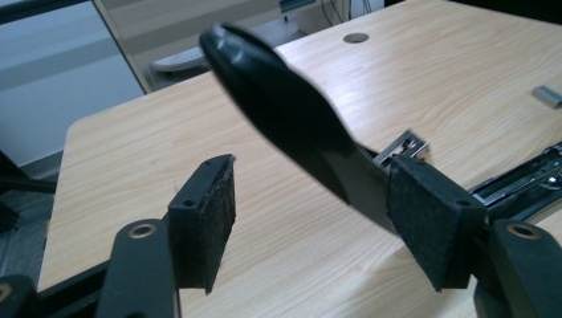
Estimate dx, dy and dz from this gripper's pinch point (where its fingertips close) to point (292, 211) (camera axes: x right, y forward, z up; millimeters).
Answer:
(1, 182, -47)

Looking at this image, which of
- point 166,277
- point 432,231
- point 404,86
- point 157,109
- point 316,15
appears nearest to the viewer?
point 166,277

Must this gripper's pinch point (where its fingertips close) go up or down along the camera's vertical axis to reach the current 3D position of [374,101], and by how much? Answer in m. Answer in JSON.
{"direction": "up", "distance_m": 0.088}

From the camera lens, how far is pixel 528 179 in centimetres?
23.0

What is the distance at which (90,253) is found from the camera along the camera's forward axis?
297mm

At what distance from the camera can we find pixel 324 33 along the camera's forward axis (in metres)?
0.603

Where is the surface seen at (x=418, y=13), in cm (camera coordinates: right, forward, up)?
(28.6, 59.8, 30.4)

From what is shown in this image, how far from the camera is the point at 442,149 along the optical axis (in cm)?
32.3

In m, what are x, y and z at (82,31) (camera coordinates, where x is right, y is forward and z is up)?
(-0.798, 1.146, 0.513)

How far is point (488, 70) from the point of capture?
41.3 centimetres

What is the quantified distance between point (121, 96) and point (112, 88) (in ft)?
0.175

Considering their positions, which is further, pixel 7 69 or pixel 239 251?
pixel 7 69

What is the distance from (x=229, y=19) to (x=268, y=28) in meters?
0.865

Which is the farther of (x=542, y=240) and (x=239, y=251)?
(x=239, y=251)

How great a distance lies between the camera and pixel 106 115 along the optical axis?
1.651 ft

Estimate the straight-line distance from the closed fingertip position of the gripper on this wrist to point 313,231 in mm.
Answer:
175

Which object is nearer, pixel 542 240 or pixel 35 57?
pixel 542 240

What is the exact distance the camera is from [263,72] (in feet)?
0.314

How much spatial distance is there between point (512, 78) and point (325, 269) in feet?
1.230

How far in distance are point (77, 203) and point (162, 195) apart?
0.373 feet

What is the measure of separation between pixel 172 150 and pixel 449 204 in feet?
1.262

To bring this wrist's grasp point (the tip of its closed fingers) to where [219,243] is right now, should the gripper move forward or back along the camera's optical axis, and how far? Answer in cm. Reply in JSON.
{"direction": "back", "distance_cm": 3.0}

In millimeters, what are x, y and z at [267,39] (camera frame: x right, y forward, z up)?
(-106, 2099, 875)

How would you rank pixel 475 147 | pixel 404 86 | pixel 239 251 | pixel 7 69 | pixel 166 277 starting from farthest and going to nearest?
pixel 7 69
pixel 404 86
pixel 475 147
pixel 239 251
pixel 166 277

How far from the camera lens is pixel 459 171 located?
0.976ft

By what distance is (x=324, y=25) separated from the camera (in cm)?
173.9

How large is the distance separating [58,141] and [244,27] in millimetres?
1061
